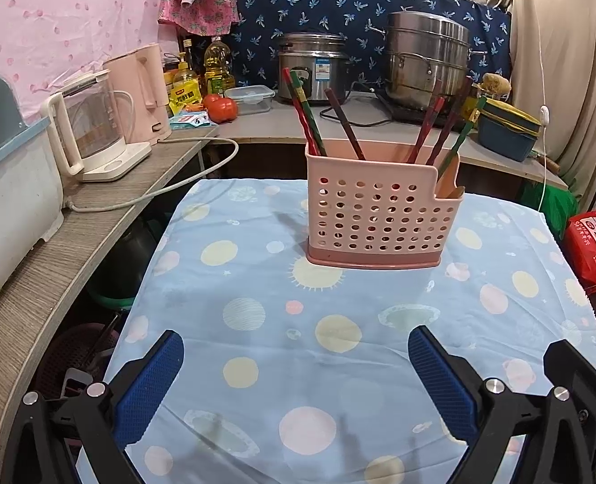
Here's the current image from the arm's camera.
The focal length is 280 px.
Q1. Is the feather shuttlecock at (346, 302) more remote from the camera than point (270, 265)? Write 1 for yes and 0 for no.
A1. I'd need a view that shows the feather shuttlecock, and this one doesn't.

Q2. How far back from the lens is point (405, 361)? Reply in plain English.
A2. It's about 9.6 inches away.

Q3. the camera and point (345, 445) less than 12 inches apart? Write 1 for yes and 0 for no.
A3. 1

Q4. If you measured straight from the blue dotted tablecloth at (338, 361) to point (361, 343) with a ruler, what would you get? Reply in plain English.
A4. About 1.2 inches apart.

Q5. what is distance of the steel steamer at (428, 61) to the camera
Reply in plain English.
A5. Close to 23.4 inches.

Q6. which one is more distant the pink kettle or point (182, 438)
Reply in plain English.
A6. The pink kettle, I'd say.

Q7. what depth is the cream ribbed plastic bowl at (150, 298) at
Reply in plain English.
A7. I don't see any cream ribbed plastic bowl in this image.

